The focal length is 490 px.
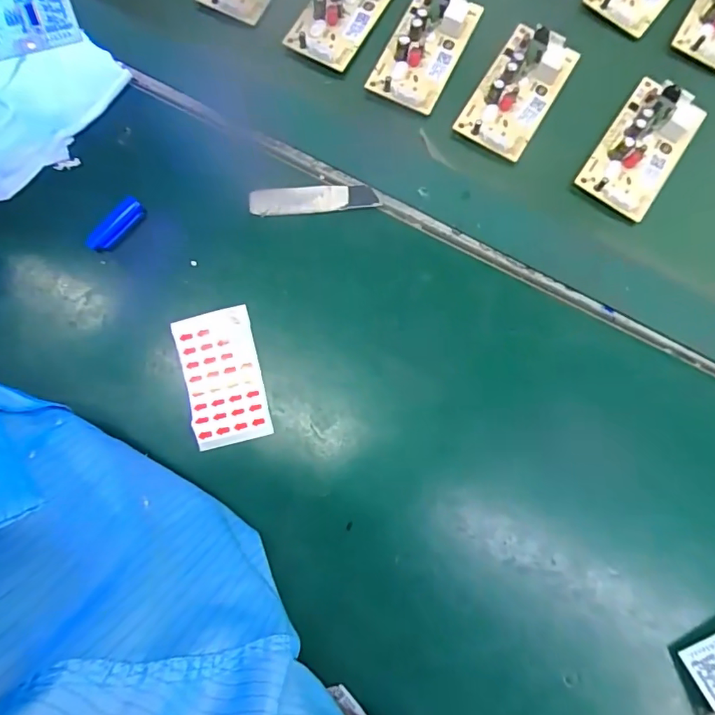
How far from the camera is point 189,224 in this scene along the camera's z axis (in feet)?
1.167

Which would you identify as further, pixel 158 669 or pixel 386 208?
pixel 386 208

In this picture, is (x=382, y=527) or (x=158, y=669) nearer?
(x=158, y=669)

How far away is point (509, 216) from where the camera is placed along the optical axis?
35.5cm

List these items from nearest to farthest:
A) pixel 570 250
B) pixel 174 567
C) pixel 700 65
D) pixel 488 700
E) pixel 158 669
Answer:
1. pixel 158 669
2. pixel 174 567
3. pixel 488 700
4. pixel 570 250
5. pixel 700 65

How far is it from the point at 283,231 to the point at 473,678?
0.322 m

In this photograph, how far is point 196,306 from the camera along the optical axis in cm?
35.5

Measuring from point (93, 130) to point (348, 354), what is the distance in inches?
10.11

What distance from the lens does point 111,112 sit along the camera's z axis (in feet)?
1.213

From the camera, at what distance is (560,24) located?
39.5cm

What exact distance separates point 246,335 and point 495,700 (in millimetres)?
281

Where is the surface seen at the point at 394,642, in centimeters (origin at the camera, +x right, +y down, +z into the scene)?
(2.3, 18.0, 30.8)

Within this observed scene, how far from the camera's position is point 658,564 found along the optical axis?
1.019ft

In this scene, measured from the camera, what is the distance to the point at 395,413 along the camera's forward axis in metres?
0.346

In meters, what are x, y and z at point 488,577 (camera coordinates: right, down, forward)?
(0.084, 0.142, 0.315)

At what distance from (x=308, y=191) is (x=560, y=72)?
0.721 ft

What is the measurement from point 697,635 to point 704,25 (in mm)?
445

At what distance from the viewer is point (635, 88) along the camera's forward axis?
0.378 metres

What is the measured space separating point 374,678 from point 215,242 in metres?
0.308

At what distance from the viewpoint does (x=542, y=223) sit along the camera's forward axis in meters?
0.354

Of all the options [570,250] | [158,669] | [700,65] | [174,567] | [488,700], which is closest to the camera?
[158,669]

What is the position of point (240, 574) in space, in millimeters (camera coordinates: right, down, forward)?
(-59, 111, 248)

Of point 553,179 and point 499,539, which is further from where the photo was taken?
point 553,179
